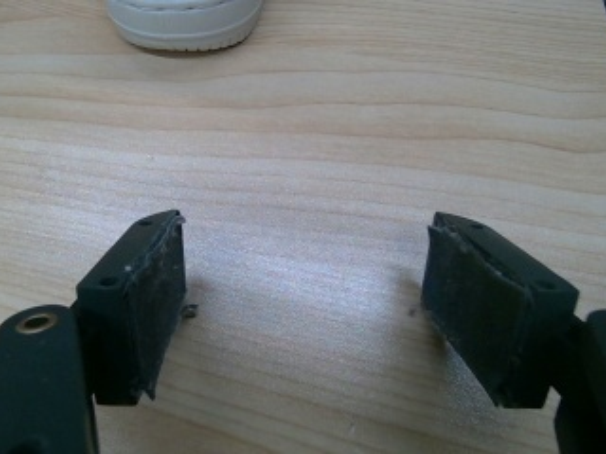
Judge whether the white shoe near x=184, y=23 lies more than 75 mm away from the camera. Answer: yes
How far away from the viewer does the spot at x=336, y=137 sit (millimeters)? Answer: 134 mm, roughly.
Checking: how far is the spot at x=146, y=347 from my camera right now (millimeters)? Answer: The spot at x=146, y=347 sits about 68 mm away.
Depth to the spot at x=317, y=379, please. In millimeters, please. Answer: 97 mm from the camera.
